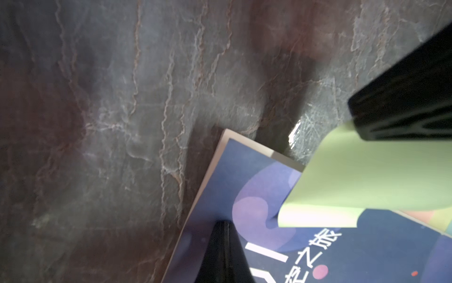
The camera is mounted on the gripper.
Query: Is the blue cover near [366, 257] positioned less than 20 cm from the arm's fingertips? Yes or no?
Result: yes
